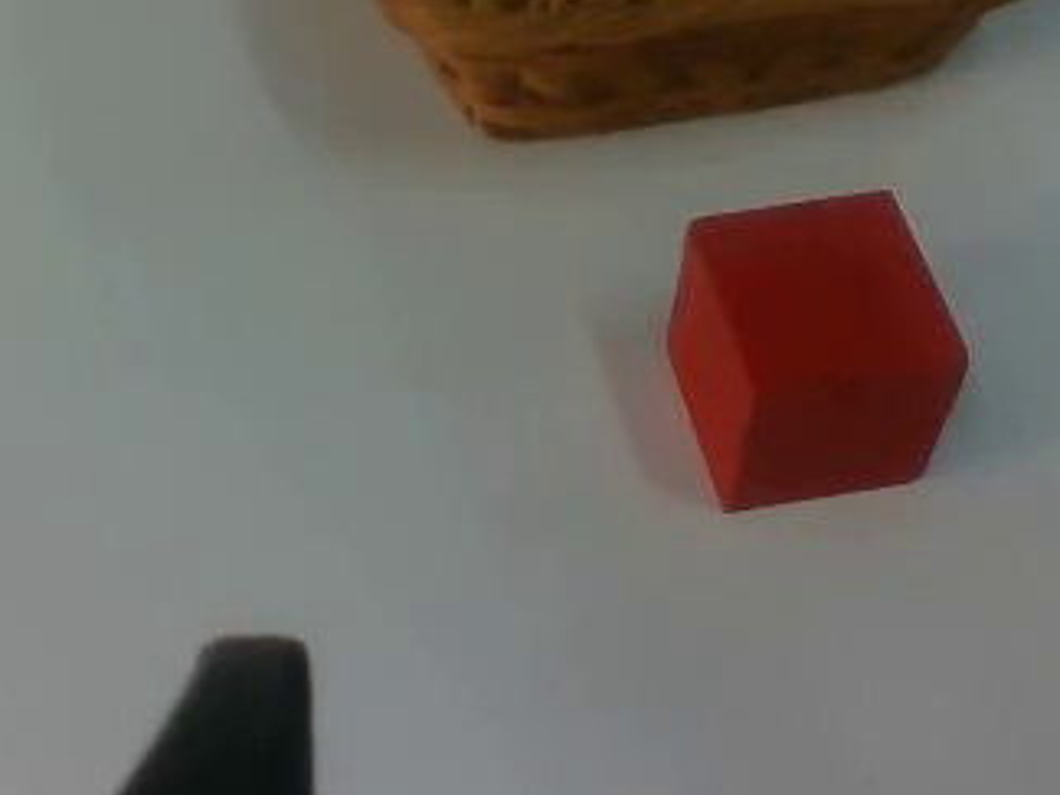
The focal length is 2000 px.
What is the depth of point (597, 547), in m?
0.454
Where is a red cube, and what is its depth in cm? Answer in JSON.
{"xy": [816, 348], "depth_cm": 43.2}
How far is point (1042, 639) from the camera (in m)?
0.441
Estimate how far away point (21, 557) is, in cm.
45.0
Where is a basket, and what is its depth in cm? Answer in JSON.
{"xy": [750, 24], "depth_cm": 48.3}
